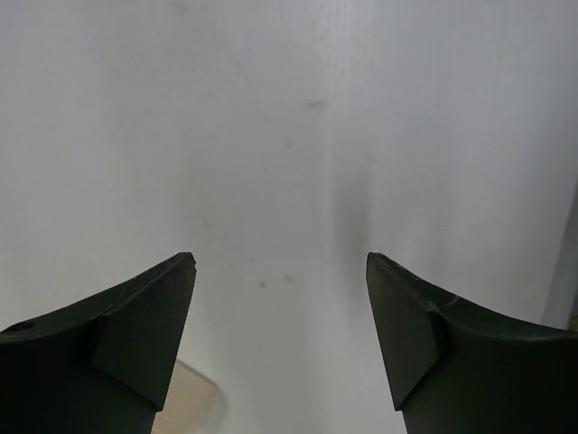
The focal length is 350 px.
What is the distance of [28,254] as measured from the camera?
1.376ft

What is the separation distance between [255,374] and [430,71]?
30.5 cm

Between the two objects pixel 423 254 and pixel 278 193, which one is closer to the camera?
pixel 423 254

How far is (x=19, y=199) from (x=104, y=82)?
196 millimetres

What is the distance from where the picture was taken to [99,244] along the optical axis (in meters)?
0.367

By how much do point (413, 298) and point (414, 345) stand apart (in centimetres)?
1.2

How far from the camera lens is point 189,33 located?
0.250m

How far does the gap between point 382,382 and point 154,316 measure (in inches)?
9.77

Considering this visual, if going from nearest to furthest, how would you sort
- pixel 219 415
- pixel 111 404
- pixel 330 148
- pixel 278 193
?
pixel 111 404, pixel 330 148, pixel 278 193, pixel 219 415

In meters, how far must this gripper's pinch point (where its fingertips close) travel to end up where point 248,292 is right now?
0.177

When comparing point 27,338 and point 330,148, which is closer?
point 27,338

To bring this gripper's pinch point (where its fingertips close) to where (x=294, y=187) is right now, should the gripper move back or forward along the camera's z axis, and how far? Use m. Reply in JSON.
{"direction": "forward", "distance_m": 0.114}

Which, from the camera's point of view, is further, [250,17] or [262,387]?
[262,387]

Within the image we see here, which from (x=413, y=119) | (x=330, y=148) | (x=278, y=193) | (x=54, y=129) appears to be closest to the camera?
(x=413, y=119)

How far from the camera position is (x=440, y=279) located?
0.249 m

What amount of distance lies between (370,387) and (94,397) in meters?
0.276

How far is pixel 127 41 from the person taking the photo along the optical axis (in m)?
0.270

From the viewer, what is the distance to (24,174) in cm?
36.9

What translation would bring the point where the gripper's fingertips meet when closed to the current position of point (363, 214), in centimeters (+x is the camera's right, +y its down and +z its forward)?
(5.7, -2.1, 10.3)

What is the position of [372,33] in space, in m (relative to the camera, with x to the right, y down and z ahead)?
(0.048, -0.112, 0.209)

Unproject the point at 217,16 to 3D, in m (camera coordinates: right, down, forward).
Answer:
(-0.051, -0.140, 0.239)

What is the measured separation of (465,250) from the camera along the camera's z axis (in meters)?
0.235

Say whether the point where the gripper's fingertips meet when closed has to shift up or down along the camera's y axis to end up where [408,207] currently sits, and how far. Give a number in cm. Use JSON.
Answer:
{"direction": "up", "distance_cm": 2.6}

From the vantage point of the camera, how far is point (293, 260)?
287 millimetres

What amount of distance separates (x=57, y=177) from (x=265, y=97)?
0.246 m

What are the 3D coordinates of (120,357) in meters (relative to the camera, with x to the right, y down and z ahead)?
(-0.043, 0.034, 0.088)

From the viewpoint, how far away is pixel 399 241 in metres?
0.250
